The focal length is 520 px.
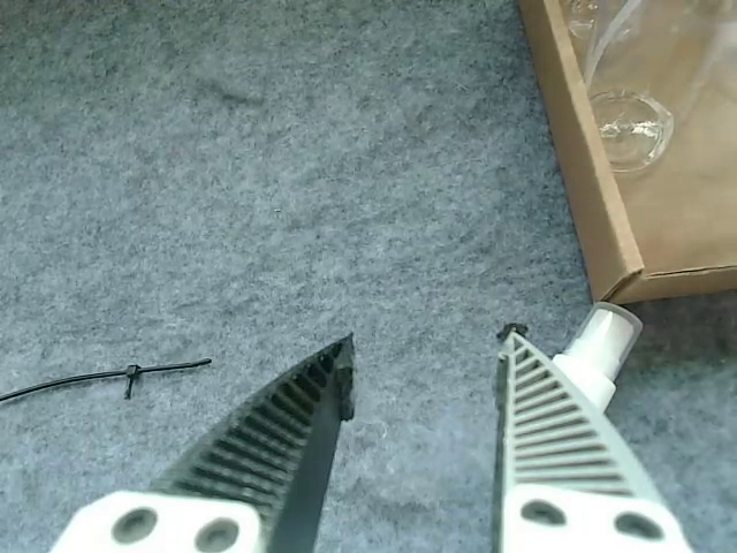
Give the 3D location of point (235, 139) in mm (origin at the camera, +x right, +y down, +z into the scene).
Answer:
(-62, -64, 243)

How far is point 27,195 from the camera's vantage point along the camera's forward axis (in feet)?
0.84

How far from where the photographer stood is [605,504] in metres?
0.07

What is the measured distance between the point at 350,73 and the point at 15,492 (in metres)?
0.23

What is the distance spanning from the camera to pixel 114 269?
0.24 meters

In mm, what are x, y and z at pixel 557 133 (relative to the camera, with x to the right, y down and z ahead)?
(74, -56, 202)

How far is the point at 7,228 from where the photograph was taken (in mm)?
253

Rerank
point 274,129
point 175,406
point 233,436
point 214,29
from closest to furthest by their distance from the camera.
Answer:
point 233,436 → point 175,406 → point 274,129 → point 214,29

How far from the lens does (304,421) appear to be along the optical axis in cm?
10.3

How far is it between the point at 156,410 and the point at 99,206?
0.10m

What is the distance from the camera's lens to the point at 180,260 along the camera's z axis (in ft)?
0.76

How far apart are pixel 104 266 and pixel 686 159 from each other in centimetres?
25.0

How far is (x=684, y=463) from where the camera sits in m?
0.17

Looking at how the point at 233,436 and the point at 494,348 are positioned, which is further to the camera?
the point at 494,348

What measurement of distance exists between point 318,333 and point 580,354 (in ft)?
0.32

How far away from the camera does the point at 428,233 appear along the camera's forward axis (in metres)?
0.21

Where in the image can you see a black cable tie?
(128, 376)

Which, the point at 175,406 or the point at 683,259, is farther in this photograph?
the point at 175,406
